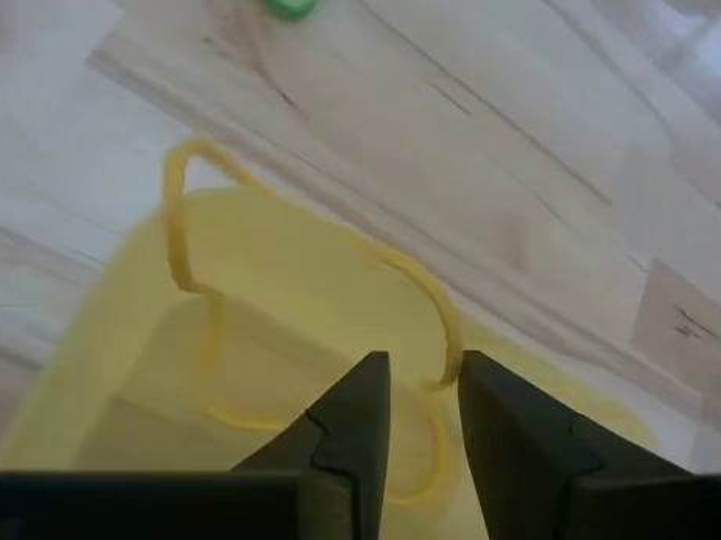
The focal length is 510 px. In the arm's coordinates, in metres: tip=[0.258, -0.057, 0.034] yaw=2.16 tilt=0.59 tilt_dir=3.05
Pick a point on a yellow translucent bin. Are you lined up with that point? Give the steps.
Yellow translucent bin: at (321, 305)
Where the gripper would land: (342, 356)
Gap right in the image: about -0.007 m
Gap up in the image: about 0.017 m
Image right, in the arm's axes = (cos(yaw), sin(yaw)) = (cos(2.16), sin(2.16)) = (-0.556, 0.831)
Image up, in the arm's axes = (-sin(yaw), cos(yaw)) = (-0.831, -0.556)
Move = gap right * image right + gap up * image up = -0.007 * (-0.556, 0.831) + 0.017 * (-0.831, -0.556) = (-0.010, -0.015) m
Target = tip + move = (0.258, -0.057) + (-0.010, -0.015) = (0.248, -0.072) m
Length of the move = sqrt((-0.010)^2 + (-0.015)^2) = 0.018 m
Lined up (within 0.02 m)? 0.018 < 0.02, so yes
